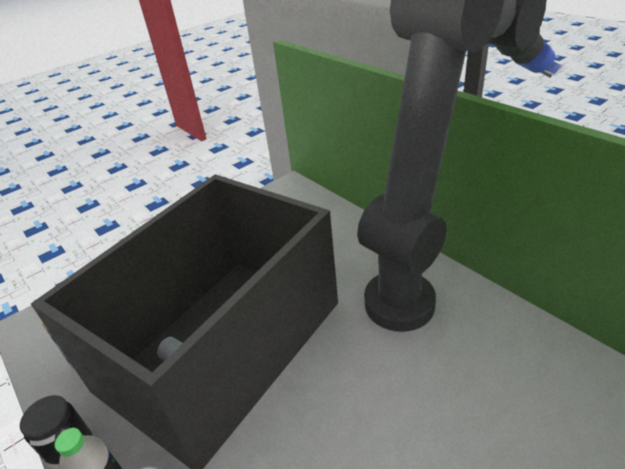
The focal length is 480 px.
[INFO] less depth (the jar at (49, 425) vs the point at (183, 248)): The jar at (49, 425).
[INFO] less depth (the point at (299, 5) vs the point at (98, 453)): The point at (98, 453).
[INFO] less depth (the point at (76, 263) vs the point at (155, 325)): The point at (155, 325).
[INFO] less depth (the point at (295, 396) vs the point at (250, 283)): The point at (250, 283).
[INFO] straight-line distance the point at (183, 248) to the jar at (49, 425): 0.344m.
